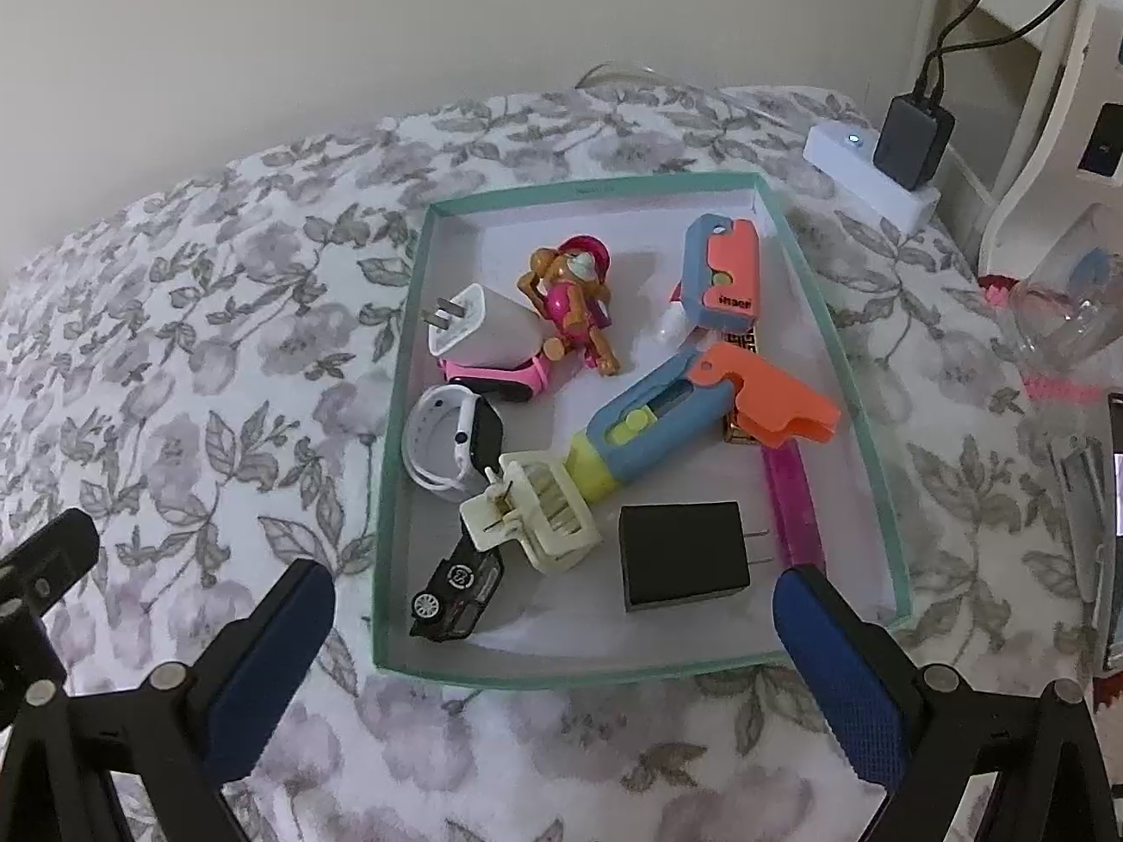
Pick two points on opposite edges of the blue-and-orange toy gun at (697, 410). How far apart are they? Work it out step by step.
Real size ≈ 11.3 cm
Opposite edges: (570, 444), (801, 383)
Apparent size = sqrt((801 - 570)^2 + (444 - 383)^2) = 239 px
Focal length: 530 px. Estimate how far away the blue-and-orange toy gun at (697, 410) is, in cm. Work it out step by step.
Distance = focal length * real size / apparent size = 530 * 11.3 / 239 = 25.1 cm
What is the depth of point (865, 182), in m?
0.33
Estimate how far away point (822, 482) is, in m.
0.24
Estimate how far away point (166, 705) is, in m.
0.06
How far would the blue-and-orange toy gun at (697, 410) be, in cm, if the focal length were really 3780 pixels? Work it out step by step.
Distance = focal length * real size / apparent size = 3780 * 11.3 / 239 = 178.7 cm
